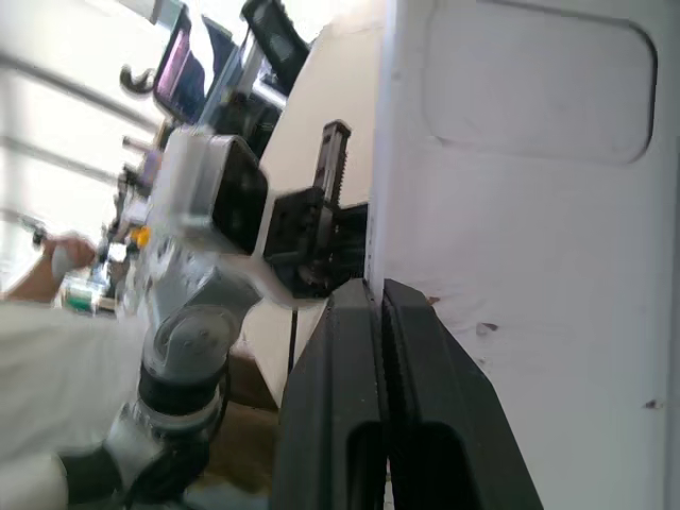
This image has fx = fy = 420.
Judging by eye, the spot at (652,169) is 12.7 cm from the camera.
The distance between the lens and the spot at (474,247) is 11.0 cm.
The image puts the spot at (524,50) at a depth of 12.1 cm.
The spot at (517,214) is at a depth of 11.3 cm.
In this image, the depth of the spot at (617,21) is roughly 12.5 cm.
